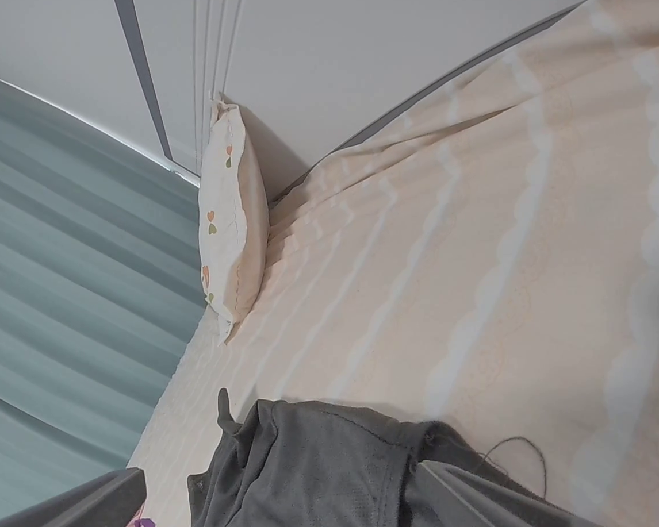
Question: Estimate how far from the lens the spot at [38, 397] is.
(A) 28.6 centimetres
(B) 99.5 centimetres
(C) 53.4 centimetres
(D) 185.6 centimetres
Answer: B

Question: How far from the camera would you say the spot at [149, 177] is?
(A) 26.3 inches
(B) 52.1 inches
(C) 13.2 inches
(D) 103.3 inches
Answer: B

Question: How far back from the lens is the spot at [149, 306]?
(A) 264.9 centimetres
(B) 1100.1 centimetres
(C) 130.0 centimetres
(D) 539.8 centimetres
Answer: C

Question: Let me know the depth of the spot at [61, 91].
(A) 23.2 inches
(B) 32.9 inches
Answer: B

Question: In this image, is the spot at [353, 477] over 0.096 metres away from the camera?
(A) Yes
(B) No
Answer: A

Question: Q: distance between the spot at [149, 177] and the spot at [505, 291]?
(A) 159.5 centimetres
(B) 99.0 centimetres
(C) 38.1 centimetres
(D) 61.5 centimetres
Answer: A

